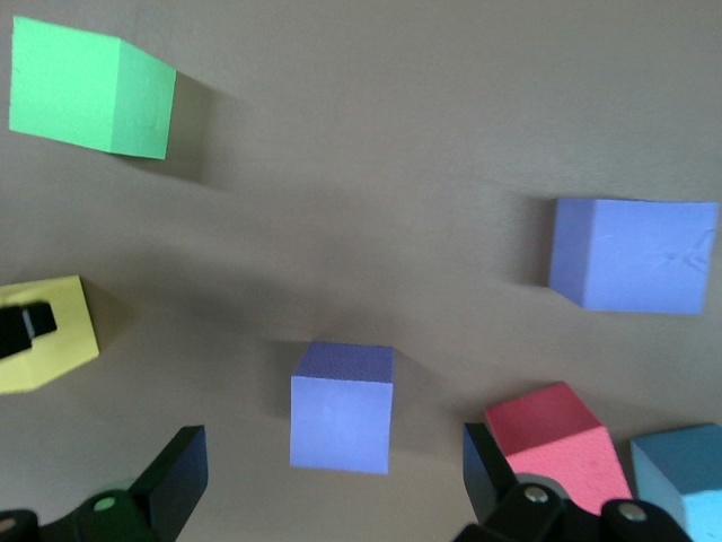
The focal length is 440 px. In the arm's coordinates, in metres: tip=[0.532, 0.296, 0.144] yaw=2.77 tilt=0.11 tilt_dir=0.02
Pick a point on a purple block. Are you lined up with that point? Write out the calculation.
Purple block: pixel (342, 404)
Going straight down, the gripper lands at: (368, 325)
Error right in the picture ≈ -0.010 m
Error up in the picture ≈ -0.031 m
Picture right, in the arm's axes = (cos(yaw), sin(yaw)) = (cos(2.77), sin(2.77)) = (-0.932, 0.363)
Picture up, in the arm's axes = (-sin(yaw), cos(yaw)) = (-0.363, -0.932)
Move = error right * picture right + error up * picture up = -0.010 * (-0.932, 0.363) + (-0.031) * (-0.363, -0.932) = (0.021, 0.025) m
New position = tip + move = (0.532, 0.296) + (0.021, 0.025) = (0.553, 0.321) m
Length of the move = sqrt(0.021^2 + 0.025^2) = 0.033 m
Lined up (within 0.02 m)? 0.033 >= 0.02, so no
